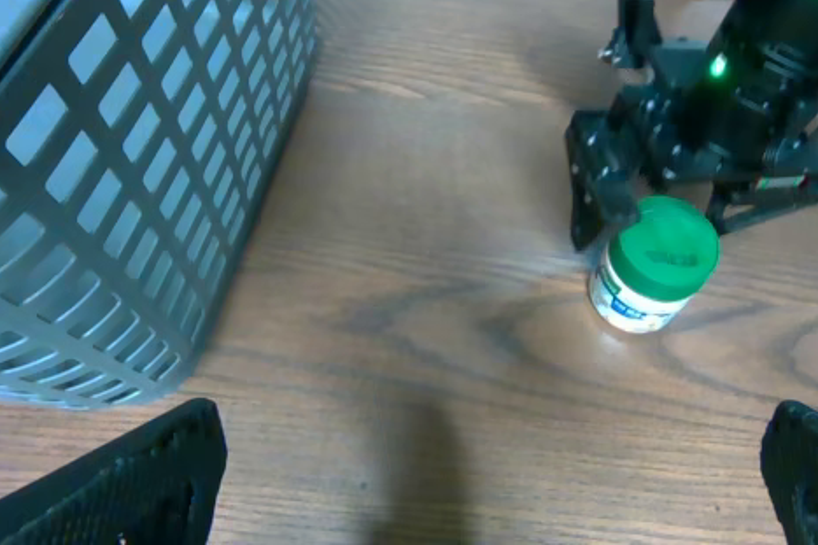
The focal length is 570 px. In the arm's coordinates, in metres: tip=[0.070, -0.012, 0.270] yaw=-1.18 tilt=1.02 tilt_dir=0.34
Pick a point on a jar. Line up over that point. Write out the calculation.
Jar: at (657, 261)
Spot straight below the gripper: (445, 543)
Gap right in the picture ≈ 0.115 m
Gap up in the picture ≈ 0.141 m
Picture right, in the arm's axes = (cos(yaw), sin(yaw)) = (cos(-1.18), sin(-1.18)) = (0.381, -0.925)
Picture up, in the arm's axes = (-sin(yaw), cos(yaw)) = (0.925, 0.381)
Move = gap right × picture right + gap up × picture up = 0.115 × (0.381, -0.925) + 0.141 × (0.925, 0.381) = (0.174, -0.053) m
Target = tip + move = (0.070, -0.012) + (0.174, -0.053) = (0.244, -0.065) m
Length of the move = √(0.174² + (-0.053)²) = 0.182 m
Lined up to begin with (within 0.02 m)? 0.182 ≥ 0.02, so no
